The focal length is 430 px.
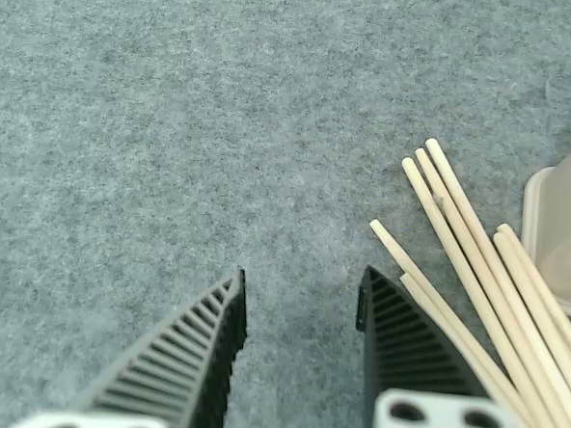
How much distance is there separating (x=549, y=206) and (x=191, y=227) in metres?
0.161

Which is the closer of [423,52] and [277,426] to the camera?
[277,426]

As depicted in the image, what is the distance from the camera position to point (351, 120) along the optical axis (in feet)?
0.751

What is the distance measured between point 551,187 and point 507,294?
56mm

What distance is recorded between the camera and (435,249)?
19.8 centimetres

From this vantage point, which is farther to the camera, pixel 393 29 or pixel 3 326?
pixel 393 29

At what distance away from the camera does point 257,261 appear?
7.74 inches

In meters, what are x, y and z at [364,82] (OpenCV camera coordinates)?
(0.043, -0.072, 0.237)

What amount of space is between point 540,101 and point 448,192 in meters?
0.083

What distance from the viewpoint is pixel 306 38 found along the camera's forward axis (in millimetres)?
252

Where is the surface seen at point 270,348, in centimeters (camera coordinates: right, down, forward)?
(-0.6, 5.7, 18.3)

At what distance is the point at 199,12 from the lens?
0.842ft

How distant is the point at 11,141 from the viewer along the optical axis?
0.225 metres

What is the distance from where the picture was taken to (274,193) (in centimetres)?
21.0

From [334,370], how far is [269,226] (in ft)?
0.227

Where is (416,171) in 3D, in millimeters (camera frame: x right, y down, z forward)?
(63, -21, 209)

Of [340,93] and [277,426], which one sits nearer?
[277,426]

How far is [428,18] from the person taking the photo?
25.7cm

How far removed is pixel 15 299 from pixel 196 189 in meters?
0.091

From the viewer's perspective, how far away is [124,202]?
0.208m

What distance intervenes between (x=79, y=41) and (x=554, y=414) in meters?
0.289
